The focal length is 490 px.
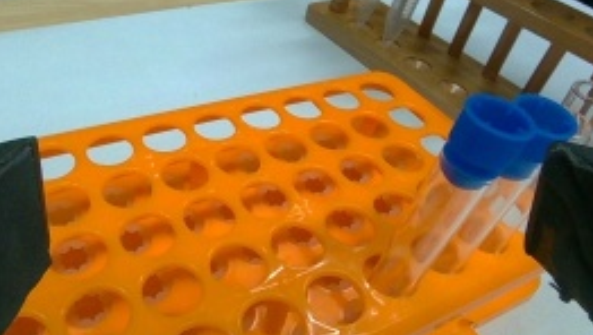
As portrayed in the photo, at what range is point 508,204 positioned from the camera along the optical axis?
0.489ft

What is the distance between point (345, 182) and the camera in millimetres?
195

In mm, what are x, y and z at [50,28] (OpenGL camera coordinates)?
(-173, 98, -322)

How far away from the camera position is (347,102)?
255mm

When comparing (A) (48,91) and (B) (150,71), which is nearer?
(A) (48,91)

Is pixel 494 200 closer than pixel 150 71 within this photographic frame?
Yes

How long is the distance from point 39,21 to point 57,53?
0.086 meters

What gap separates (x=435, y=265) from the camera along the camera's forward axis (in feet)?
0.562

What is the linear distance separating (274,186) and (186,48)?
187 millimetres

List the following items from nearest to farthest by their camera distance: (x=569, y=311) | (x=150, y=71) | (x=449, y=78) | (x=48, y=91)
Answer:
(x=569, y=311), (x=48, y=91), (x=150, y=71), (x=449, y=78)

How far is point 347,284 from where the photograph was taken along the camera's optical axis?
0.163 metres

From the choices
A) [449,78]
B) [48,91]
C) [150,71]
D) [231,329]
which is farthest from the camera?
[449,78]

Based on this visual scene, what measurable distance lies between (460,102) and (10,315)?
0.293 meters

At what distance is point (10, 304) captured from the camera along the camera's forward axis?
7.3cm

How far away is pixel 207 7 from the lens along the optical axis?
15.20 inches

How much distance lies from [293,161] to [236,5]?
0.233 m

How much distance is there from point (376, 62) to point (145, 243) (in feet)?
0.782

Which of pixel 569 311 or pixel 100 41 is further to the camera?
pixel 100 41

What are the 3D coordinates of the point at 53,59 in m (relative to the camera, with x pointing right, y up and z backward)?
(-0.157, 0.069, -0.297)

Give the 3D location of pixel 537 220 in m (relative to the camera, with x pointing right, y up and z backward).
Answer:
(0.041, -0.009, -0.090)

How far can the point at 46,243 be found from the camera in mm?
83

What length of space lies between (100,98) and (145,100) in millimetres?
27

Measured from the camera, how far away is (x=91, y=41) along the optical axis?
1.048ft
